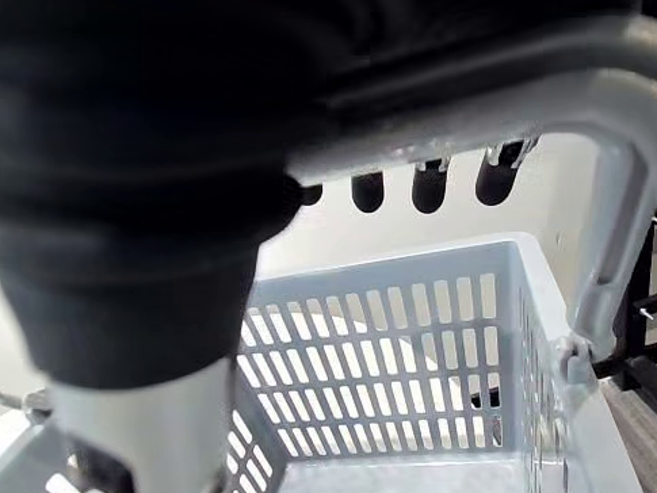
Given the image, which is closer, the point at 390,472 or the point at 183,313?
the point at 183,313

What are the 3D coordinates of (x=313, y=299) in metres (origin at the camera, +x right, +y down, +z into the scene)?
(-0.011, 0.041, 0.315)

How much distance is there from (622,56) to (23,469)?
0.307m

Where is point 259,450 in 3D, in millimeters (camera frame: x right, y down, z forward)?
(-62, 186, 371)

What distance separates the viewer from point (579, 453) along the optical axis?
133 mm

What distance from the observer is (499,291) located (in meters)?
0.281

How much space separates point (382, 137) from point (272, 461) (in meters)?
0.384

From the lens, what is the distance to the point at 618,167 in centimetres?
8.7

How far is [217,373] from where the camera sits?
7.0cm

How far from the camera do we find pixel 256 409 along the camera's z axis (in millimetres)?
370

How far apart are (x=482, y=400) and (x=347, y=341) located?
0.123 metres

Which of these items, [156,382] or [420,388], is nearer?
[156,382]

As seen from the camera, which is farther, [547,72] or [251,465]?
[251,465]

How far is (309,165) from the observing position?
6.7cm

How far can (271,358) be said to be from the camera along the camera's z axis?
0.348 meters

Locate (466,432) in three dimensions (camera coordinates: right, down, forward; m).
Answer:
(0.120, 0.162, 0.340)

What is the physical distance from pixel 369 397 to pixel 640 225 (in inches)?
11.12

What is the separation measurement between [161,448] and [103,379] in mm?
15

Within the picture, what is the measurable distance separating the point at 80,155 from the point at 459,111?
0.173 feet

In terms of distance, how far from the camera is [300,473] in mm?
382

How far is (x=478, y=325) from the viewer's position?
0.959ft
